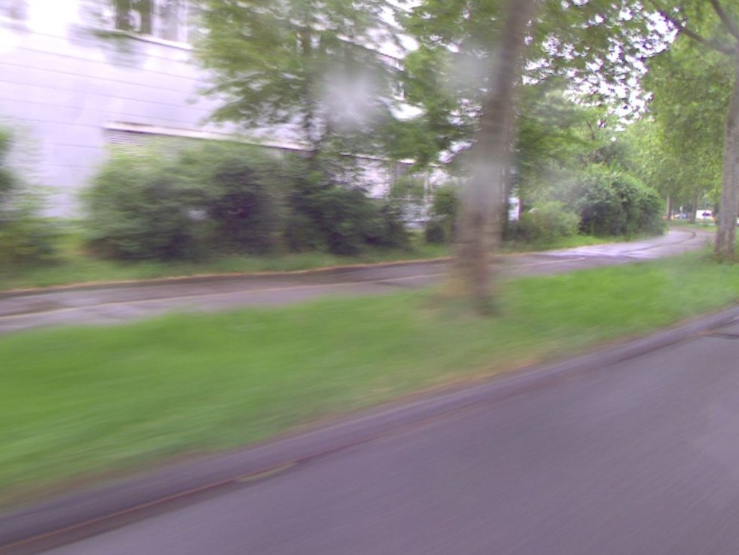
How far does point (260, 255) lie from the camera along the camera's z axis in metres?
15.8

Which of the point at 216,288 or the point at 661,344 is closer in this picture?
the point at 661,344

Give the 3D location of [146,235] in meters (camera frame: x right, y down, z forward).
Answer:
(-4.38, -0.78, 14.08)

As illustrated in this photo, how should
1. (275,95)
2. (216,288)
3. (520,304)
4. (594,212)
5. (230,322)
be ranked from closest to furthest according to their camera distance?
1. (230,322)
2. (520,304)
3. (216,288)
4. (275,95)
5. (594,212)

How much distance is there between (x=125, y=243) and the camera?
45.0 feet

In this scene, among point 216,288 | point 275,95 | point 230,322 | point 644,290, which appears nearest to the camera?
point 230,322

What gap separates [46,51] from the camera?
2019 centimetres

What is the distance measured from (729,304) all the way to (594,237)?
20842 mm

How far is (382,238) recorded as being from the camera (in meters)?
21.2

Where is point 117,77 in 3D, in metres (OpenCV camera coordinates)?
(-7.97, -6.13, 22.29)

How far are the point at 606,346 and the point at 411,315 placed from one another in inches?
83.0

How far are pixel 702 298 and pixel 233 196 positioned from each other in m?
8.95

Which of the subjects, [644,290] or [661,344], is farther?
[644,290]

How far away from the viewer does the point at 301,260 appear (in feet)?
55.2

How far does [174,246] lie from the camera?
14.8 metres

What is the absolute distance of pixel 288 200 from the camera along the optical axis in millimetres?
18915

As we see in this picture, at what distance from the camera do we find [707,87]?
107ft

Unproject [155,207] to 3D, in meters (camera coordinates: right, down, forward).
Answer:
(-4.25, -1.31, 14.21)

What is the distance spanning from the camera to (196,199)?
15.3 meters

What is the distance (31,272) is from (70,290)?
2.69 feet

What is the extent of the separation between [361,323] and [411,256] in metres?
11.6

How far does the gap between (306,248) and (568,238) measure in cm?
1697

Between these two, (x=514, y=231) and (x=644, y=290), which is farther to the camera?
(x=514, y=231)
